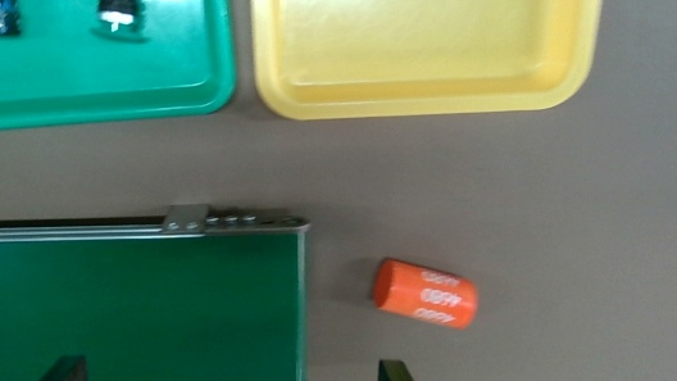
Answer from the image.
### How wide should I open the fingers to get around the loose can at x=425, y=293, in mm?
46 millimeters.

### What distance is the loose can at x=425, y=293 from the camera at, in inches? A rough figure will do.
17 inches.

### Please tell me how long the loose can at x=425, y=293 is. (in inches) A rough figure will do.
4 inches.

